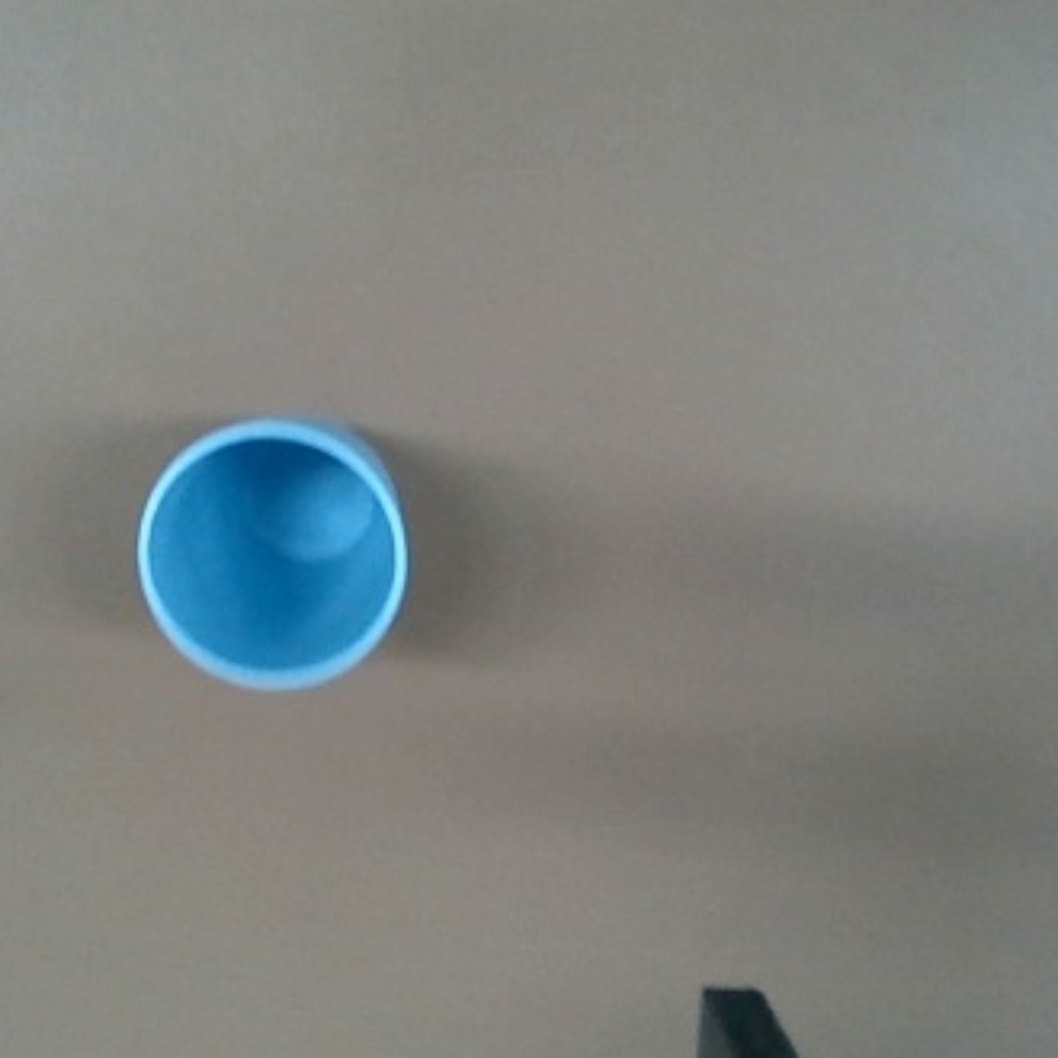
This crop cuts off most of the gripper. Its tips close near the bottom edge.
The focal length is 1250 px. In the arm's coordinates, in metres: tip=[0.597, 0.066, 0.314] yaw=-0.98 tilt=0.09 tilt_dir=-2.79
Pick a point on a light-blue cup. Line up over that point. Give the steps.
Light-blue cup: pixel (274, 530)
Where the gripper would land: (399, 625)
Gap right in the image ≈ -0.050 m
Gap up in the image ≈ 0.011 m
Image right, in the arm's axes = (cos(yaw), sin(yaw)) = (cos(-0.98), sin(-0.98)) = (0.557, -0.830)
Image up, in the arm's axes = (-sin(yaw), cos(yaw)) = (0.830, 0.557)
Move = gap right × image right + gap up × image up = -0.050 × (0.557, -0.830) + 0.011 × (0.830, 0.557) = (-0.019, 0.048) m
New position = tip + move = (0.597, 0.066) + (-0.019, 0.048) = (0.578, 0.114) m
Length of the move = √((-0.019)² + 0.048²) = 0.052 m
Already lined up (within 0.02 m)? 0.052 ≥ 0.02, so no
